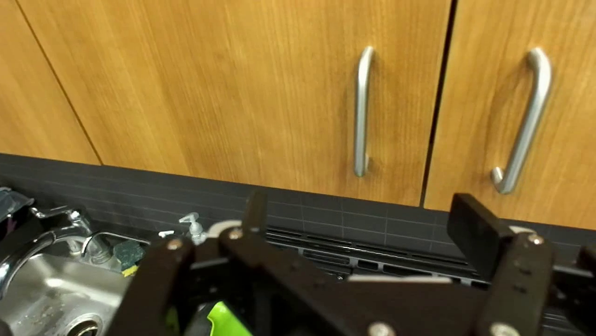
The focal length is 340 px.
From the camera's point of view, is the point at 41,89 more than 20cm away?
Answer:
yes
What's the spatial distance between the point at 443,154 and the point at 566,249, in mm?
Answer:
557mm
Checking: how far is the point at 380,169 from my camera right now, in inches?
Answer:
11.8in
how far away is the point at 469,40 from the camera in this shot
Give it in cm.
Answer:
21.7cm
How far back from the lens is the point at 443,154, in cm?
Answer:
27.1cm
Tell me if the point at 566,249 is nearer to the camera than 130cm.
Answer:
yes
